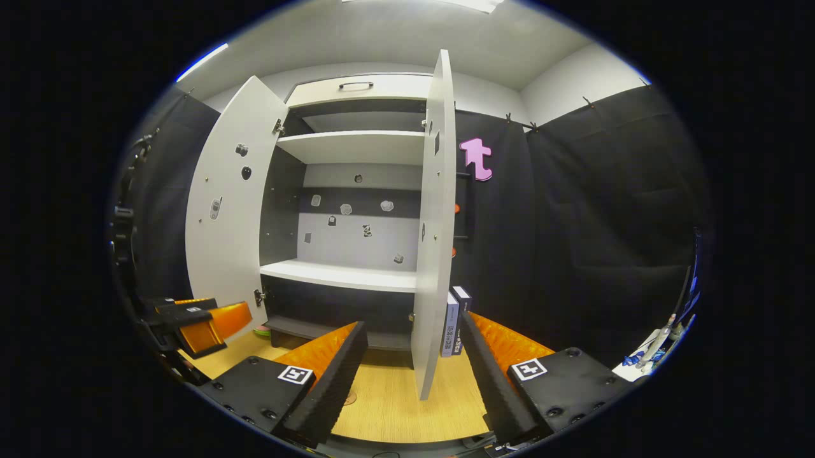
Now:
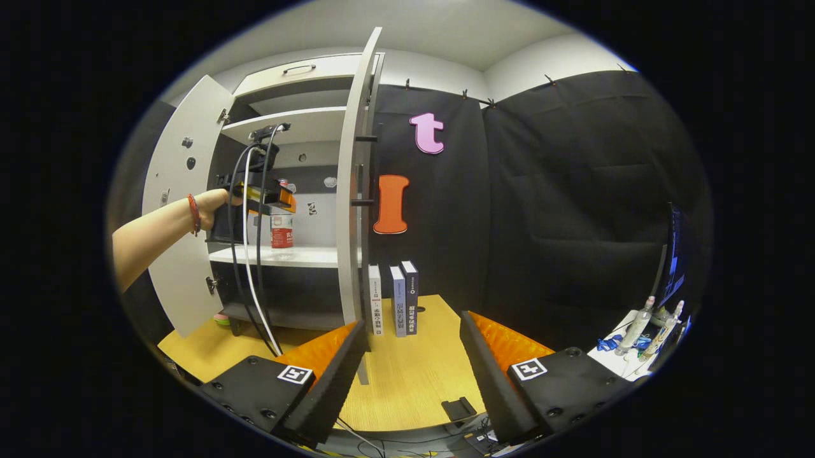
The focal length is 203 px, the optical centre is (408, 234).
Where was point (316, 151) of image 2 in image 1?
[372, 173]
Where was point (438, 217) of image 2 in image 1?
[486, 243]
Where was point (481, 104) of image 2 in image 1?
[524, 128]
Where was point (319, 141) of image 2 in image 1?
[374, 163]
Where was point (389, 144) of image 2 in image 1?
hidden
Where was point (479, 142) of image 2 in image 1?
[525, 168]
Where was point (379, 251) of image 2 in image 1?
hidden
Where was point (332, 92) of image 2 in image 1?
[389, 114]
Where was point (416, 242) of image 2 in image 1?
[466, 267]
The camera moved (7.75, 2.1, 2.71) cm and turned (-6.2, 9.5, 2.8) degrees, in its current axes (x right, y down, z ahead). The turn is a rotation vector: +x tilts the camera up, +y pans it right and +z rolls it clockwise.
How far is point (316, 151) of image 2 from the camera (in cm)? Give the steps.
Match in image 1: (372, 173)
Lens distortion: too large to triangulate
Depth ≈ 66.6 cm
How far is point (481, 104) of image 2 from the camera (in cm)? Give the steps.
Match in image 1: (524, 128)
Lens distortion: too large to triangulate
Depth ≈ 98.8 cm
